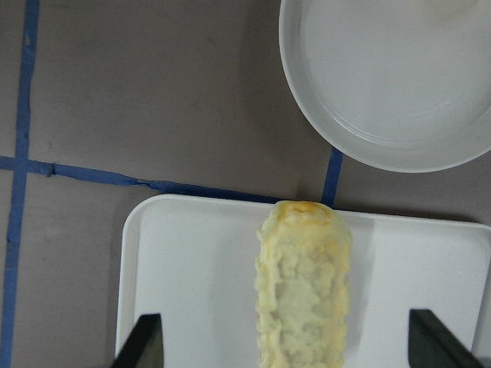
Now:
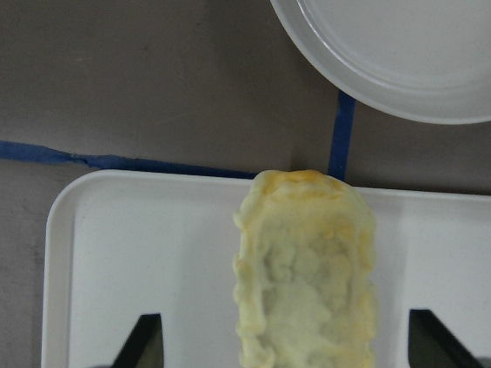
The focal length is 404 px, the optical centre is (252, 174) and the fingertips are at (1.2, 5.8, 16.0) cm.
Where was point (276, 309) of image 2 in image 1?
[284, 295]
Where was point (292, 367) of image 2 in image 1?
[292, 332]
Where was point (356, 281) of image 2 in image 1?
[337, 279]
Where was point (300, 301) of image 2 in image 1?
[300, 291]
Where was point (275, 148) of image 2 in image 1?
[286, 180]
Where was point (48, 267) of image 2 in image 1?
[123, 261]
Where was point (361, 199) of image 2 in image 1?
[344, 223]
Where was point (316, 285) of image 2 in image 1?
[311, 281]
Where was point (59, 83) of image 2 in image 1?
[130, 128]
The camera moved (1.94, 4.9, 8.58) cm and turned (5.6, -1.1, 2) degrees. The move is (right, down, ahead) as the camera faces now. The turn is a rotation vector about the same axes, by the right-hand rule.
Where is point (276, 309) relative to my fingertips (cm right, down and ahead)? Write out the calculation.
Same point in image 1: (284, 295)
Lens distortion: small
Without the rotation = (284, 295) rotated by (-5.6, 1.1, -2) degrees = (298, 338)
Shift in y = 338 - 309 = 29 px
Pixels from centre = 338 - 174 = 164 px
Depth = (focal length * move down - pixels from centre * move ahead) / shift = (404 * 4.9 - 164 * 8.58) / 29 = (1979.6 - 1407.12) / 29 = 572.48 / 29 = 19.7 cm
Right of the camera = (x - centre x) * depth / focal length = (276 - 252) * 19.7 / 404 = 1.2 cm
Down from the camera = (y - centre y) * depth / focal length = (309 - 174) * 19.7 / 404 = 6.6 cm
From the fingertips = (right, down, depth) - fingertips = (1.2, 6.6, 19.7) - (1.2, 5.8, 16.0) = (0.0, 0.8, 3.7) cm
Would the fingertips close on that exact spot? no
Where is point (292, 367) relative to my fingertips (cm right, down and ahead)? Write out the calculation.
Same point in image 1: (292, 332)
Lens distortion: small
Without the rotation = (292, 332) rotated by (-5.6, 1.1, -2) degrees = (308, 378)
Shift in x = 308 - 292 = 16 px
Pixels from centre = 308 - 252 = 56 px
Depth = (focal length * move right - pixels from centre * move ahead) / shift = (404 * 1.94 - 56 * 8.58) / 16 = (783.76 - 480.48) / 16 = 303.28 / 16 = 19.0 cm
Right of the camera = (x - centre x) * depth / focal length = (292 - 252) * 19.0 / 404 = 1.9 cm
Down from the camera = (y - centre y) * depth / focal length = (367 - 174) * 19.0 / 404 = 9.1 cm
From the fingertips = (right, down, depth) - fingertips = (1.9, 9.1, 19.0) - (1.2, 5.8, 16.0) = (0.7, 3.3, 3.0) cm
Would the fingertips close on that exact spot? no
